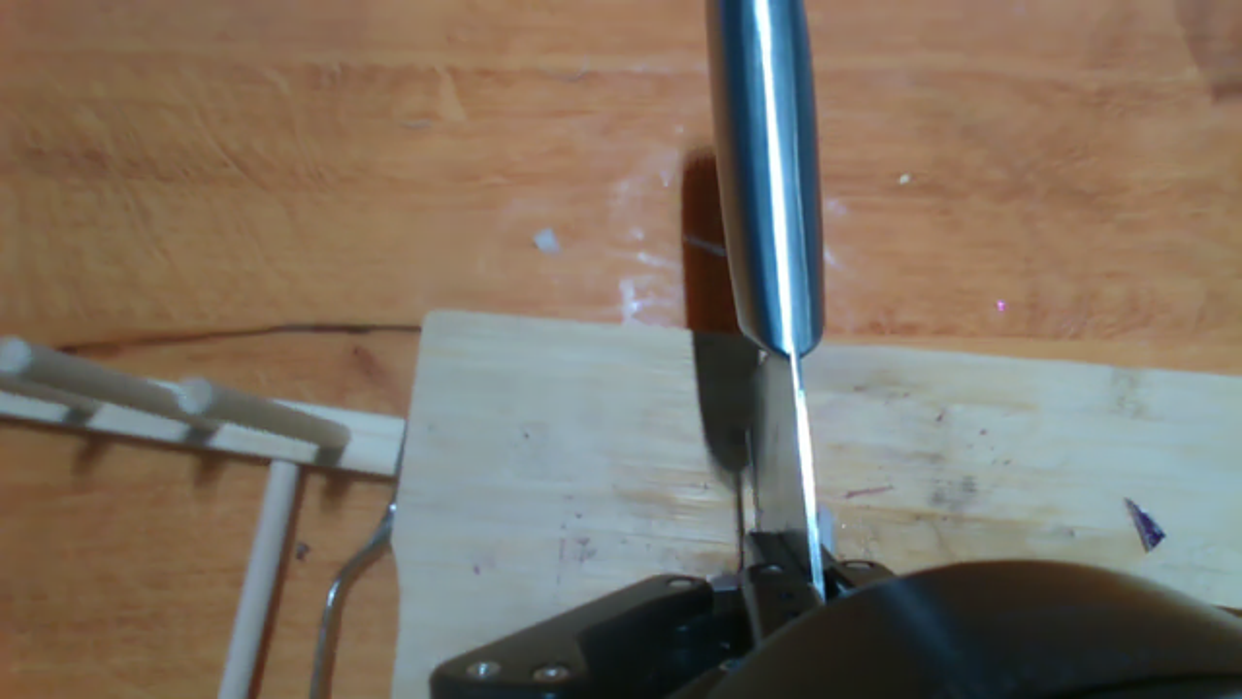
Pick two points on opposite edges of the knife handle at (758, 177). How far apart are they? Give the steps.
Physical size ~ 2.0 cm
Edge pixels: (720, 180), (817, 173)
Size in pixels = sqrt((817 - 720)**2 + (180 - 173)**2) = 97 px
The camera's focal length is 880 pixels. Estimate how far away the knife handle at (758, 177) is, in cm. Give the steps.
Depth = focal length * physical size / size in pixels = 880 * 2.0 / 97 = 18.1 cm
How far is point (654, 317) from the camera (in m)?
0.32
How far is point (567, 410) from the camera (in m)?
0.29
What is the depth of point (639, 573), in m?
0.28
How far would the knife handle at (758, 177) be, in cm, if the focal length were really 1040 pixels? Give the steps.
Depth = focal length * physical size / size in pixels = 1040 * 2.0 / 97 = 21.4 cm
